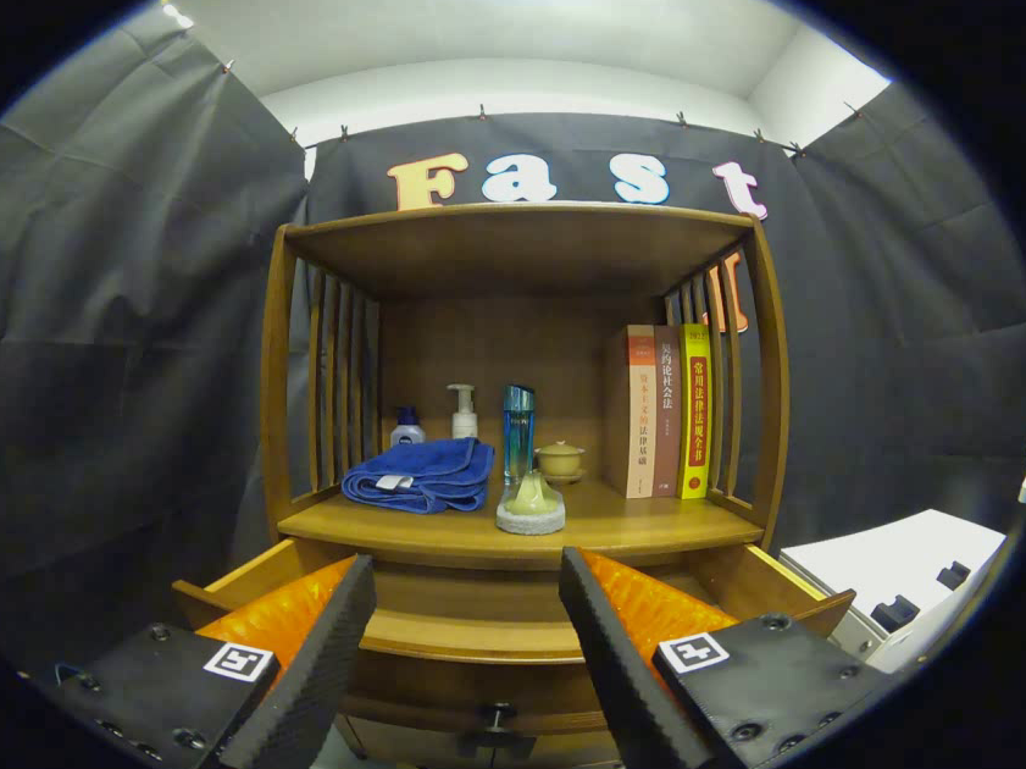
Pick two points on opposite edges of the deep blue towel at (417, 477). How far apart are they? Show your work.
Physical span ≈ 21.0 cm
Endpoints: (341, 482), (490, 473)
Span in the image = √((490 - 341)² + (482 - 473)²) = 149 px
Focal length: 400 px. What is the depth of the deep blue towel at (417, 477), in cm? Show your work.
Depth = focal length × physical span / span in the image = 400 × 21.0 / 149 = 56.4 cm
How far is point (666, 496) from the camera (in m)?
0.541
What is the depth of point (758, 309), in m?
0.368
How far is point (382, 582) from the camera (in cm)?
53.2
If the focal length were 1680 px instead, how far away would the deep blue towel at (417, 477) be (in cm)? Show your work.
Depth = focal length × physical span / span in the image = 1680 × 21.0 / 149 = 236.8 cm
